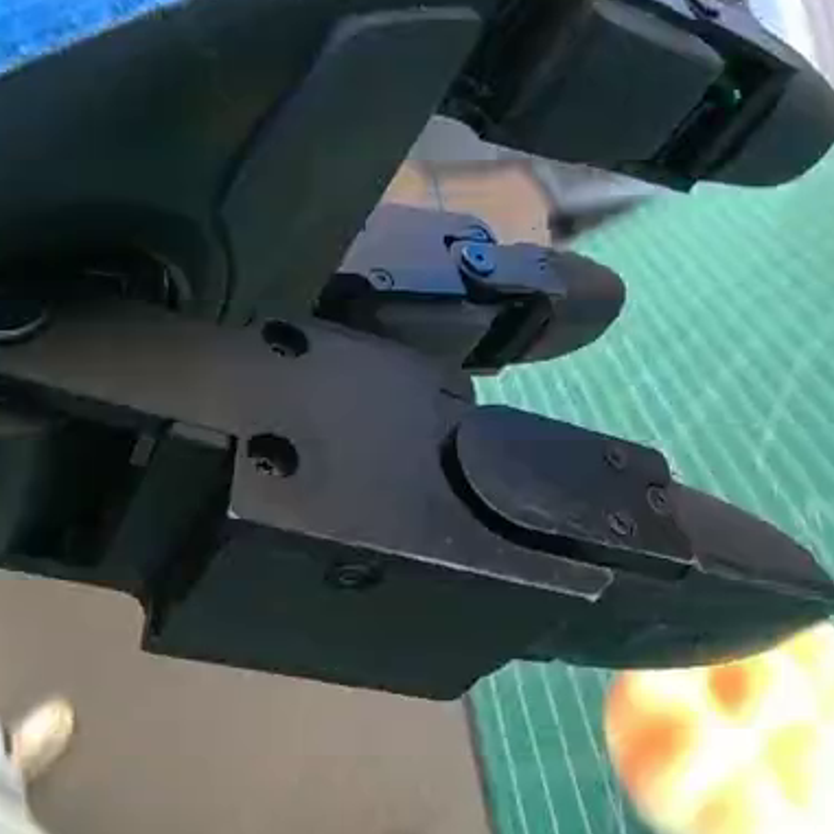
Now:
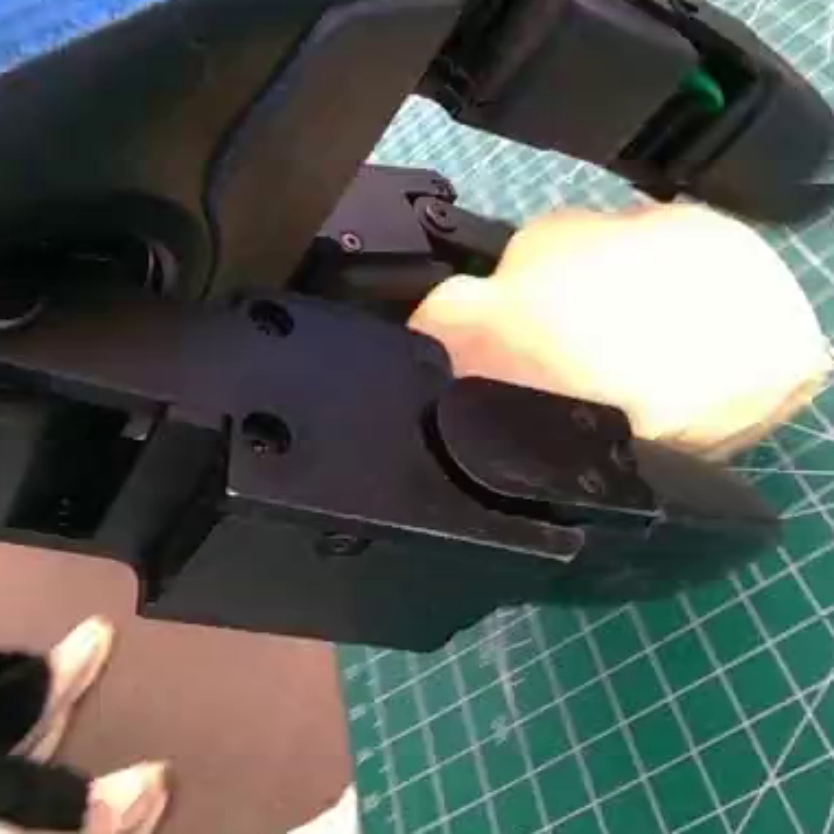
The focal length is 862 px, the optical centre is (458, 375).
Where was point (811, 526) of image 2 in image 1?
hidden
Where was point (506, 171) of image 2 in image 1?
hidden
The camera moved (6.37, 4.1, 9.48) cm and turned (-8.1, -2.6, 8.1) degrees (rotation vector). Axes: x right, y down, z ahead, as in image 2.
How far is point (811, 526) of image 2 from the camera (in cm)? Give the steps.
Same point in image 1: hidden, so can't triangulate
Estimated depth ≈ 14.9 cm
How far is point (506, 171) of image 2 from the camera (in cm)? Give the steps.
Same point in image 1: hidden, so can't triangulate
Estimated depth ≈ 27.7 cm
